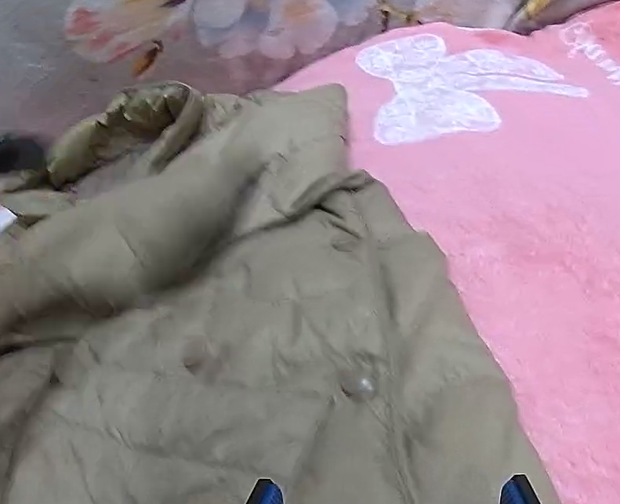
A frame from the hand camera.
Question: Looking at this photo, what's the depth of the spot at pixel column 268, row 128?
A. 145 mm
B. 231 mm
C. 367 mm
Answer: C. 367 mm

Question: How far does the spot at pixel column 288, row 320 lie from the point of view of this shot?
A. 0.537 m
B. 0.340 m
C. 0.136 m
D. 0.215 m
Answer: D. 0.215 m

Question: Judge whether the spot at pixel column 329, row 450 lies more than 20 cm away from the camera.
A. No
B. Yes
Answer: A. No

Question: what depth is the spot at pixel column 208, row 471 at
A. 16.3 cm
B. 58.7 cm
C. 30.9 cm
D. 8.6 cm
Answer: A. 16.3 cm

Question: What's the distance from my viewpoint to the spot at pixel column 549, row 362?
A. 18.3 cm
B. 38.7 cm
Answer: A. 18.3 cm

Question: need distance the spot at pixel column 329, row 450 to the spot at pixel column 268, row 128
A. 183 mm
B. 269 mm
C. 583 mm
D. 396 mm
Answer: B. 269 mm

